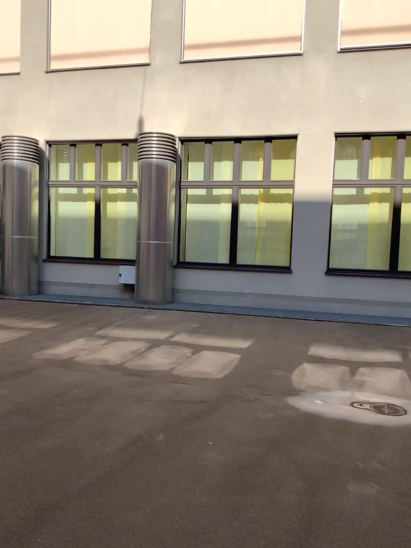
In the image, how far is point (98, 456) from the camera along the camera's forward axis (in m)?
3.06

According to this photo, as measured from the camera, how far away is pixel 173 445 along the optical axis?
330 cm

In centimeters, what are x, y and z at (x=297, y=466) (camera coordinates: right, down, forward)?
(61, 130, 304)

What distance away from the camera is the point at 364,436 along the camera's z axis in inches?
142

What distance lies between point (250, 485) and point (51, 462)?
128 cm

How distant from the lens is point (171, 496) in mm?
2604

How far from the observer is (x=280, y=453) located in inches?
127

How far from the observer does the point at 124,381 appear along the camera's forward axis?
4.68m

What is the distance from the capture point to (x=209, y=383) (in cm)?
479

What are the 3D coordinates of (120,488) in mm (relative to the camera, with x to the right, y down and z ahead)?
(-508, 1266, 2668)

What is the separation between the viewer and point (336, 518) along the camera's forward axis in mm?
2457

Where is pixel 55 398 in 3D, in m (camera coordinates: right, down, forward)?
(-1.36, 1.13, 4.09)

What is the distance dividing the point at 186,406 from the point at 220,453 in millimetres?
960

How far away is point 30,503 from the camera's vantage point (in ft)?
8.07
